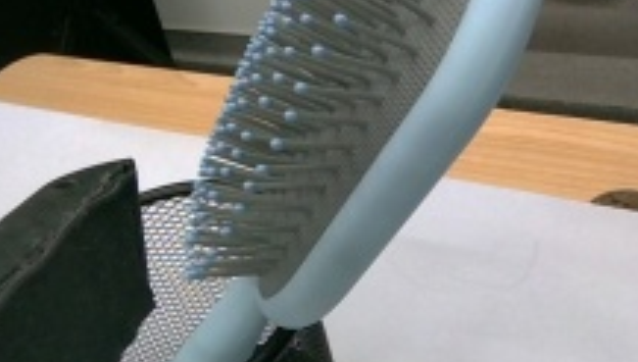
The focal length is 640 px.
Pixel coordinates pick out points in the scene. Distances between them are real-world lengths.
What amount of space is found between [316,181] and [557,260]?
0.199 metres

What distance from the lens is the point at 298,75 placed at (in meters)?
0.118

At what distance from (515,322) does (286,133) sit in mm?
186

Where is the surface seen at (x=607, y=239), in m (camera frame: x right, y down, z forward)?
(0.135, 0.028, 0.293)

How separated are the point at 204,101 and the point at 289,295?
0.370 m

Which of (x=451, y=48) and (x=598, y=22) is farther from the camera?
(x=598, y=22)

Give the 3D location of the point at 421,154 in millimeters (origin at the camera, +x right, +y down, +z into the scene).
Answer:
(18, -5, 112)

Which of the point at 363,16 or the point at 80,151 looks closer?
the point at 363,16

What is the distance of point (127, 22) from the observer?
158.1cm

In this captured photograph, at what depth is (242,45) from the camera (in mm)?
1746

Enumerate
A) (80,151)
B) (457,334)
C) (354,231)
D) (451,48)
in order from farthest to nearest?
1. (80,151)
2. (457,334)
3. (354,231)
4. (451,48)

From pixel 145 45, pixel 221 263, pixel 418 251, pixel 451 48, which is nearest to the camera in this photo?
pixel 451 48

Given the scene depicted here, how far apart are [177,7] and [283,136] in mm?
1737

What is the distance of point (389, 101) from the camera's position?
0.371 feet

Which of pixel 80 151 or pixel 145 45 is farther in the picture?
pixel 145 45

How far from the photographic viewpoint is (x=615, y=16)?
63.02 inches

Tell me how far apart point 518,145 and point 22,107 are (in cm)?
36.7

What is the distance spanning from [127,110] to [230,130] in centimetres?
39.5

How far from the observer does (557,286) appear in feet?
0.916

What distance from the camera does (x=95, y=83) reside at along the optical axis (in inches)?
21.47

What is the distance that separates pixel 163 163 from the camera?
1.339 ft

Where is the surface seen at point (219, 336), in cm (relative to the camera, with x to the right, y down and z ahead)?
(-3.0, 4.7, 19.8)

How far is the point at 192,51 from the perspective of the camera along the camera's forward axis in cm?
180.1
